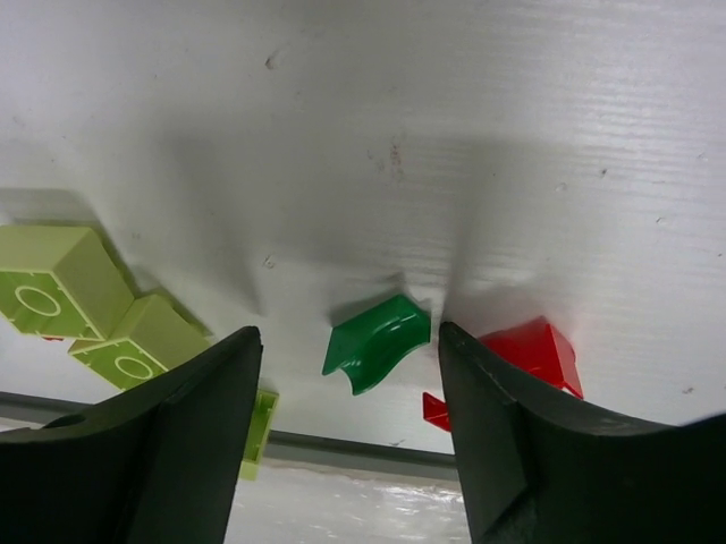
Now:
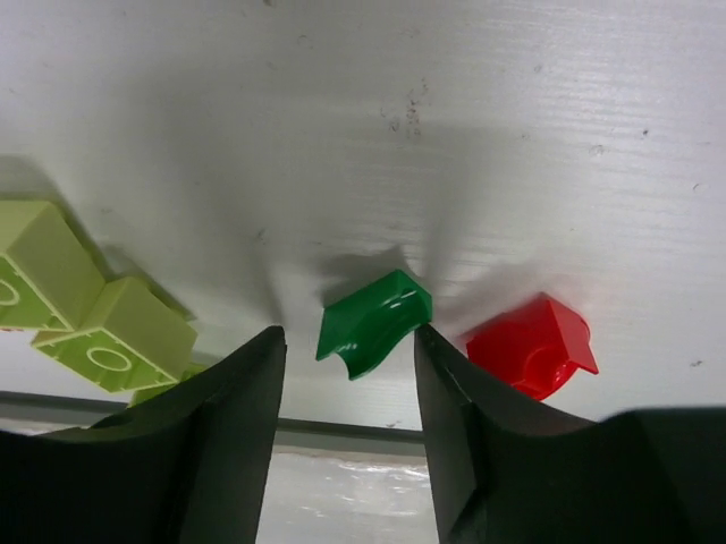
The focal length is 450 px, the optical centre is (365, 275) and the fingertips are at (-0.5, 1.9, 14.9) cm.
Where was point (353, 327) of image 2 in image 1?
[357, 345]
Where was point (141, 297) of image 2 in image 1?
[164, 312]
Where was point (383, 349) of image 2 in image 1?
[385, 367]
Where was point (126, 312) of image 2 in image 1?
[150, 325]
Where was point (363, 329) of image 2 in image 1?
[367, 347]
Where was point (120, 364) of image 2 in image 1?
[143, 372]
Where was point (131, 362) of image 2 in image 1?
[152, 371]
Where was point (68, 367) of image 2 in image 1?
[99, 374]
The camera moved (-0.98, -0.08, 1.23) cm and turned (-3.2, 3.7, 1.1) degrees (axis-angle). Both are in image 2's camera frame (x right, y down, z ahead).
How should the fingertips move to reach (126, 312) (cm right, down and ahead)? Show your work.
Match in image 1: (150, 325)
Lens distortion: small
Corrected for the turn = (150, 325) rotated by (3.2, -3.7, -1.1) degrees = (115, 305)
Disparity in x = 115 - 126 = -11 px
Pixels from centre = 115 - 365 = -250 px
Depth = (focal length * move right - pixels from centre * move ahead) / disparity = (450 * (-0.98) - (-250) * 1.23) / (-11) = (-441 - (-307.5)) / (-11) = -133.5 / (-11) = 12.1 cm
Right of the camera = (x - centre x) * depth / focal length = (126 - 365) * 12.1 / 450 = -6.4 cm
Down from the camera = (y - centre y) * depth / focal length = (312 - 275) * 12.1 / 450 = 1.0 cm
Offset = (right, down, depth) - fingertips = (-6.4, 1.0, 12.1) - (-0.5, 1.9, 14.9) = (-5.9, -0.9, -2.8) cm
Would closing now pinch that exact spot? no
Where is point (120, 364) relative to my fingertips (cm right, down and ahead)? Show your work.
Match in image 1: (143, 372)
Lens distortion: small, but the point shifts too little to triangulate reliably
Depth by eye ≈ 14.0 cm
Right of the camera = (x - centre x) * depth / focal length = (120 - 365) * 14.0 / 450 = -7.6 cm
Down from the camera = (y - centre y) * depth / focal length = (364 - 275) * 14.0 / 450 = 2.8 cm
Offset = (right, down, depth) - fingertips = (-7.6, 2.8, 14.0) - (-0.5, 1.9, 14.9) = (-7.1, 0.9, -0.9) cm
Would closing now pinch that exact spot? no
